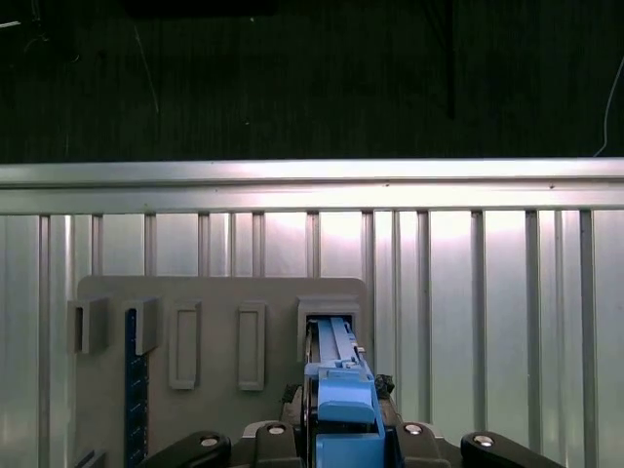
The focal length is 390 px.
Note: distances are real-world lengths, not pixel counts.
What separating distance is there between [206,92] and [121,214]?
90.9cm

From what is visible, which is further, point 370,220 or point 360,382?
point 370,220

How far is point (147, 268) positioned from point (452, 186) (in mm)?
229

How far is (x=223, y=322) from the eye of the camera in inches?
10.56

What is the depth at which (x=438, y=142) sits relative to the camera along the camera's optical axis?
1.081 m

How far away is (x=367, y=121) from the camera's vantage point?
3.546 feet

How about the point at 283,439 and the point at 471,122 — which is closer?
the point at 283,439

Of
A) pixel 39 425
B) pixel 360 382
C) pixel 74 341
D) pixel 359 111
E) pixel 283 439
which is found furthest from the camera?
pixel 359 111

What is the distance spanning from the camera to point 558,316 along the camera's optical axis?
0.276m

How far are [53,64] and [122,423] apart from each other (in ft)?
3.965

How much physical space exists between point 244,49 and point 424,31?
0.515m

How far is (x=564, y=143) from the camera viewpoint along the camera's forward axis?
42.66 inches

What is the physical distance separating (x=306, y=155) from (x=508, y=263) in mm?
855

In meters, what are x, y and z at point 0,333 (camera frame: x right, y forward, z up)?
(-0.228, 0.279, -0.070)

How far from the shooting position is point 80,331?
0.254m

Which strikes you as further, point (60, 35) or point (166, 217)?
point (60, 35)

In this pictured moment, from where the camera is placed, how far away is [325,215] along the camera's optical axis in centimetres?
27.9

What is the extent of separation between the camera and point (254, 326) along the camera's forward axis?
0.263m

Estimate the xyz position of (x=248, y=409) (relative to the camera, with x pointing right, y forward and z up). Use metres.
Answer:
(-0.045, 0.267, -0.119)

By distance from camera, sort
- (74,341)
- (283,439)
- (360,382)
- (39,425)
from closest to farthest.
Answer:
(283,439), (360,382), (74,341), (39,425)

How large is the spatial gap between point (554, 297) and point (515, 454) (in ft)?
0.715

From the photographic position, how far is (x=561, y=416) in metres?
0.275

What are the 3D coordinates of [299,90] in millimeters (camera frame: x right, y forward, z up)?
(-35, 1082, 417)
